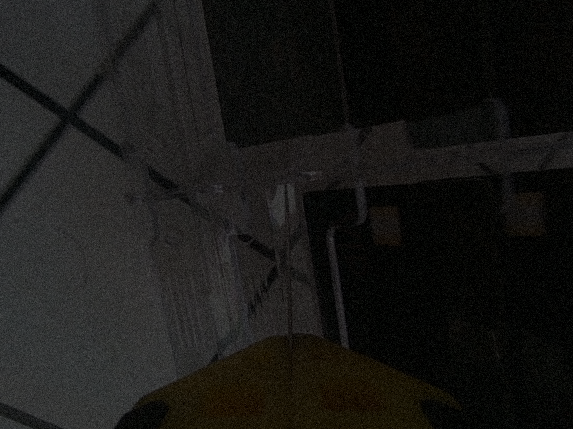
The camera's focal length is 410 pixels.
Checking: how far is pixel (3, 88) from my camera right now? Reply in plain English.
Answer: The distance between the camera and pixel (3, 88) comes out to 5.4 inches.
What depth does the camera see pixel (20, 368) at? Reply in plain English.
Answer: The depth of pixel (20, 368) is 5.8 inches.
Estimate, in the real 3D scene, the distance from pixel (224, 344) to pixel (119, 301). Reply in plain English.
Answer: The direct distance between pixel (224, 344) and pixel (119, 301) works out to 1.8 inches.
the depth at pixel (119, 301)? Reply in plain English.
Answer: Relative to the camera, pixel (119, 301) sits at a depth of 6.1 inches.
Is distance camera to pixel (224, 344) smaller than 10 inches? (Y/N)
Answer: Y
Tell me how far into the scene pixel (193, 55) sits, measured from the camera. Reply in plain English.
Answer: The distance from the camera to pixel (193, 55) is 6.1 inches.
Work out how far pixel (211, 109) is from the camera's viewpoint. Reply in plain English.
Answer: The distance between the camera and pixel (211, 109) comes out to 6.3 inches.
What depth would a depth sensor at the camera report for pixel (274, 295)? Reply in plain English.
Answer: From the viewpoint of this photo, pixel (274, 295) is 6.9 inches away.
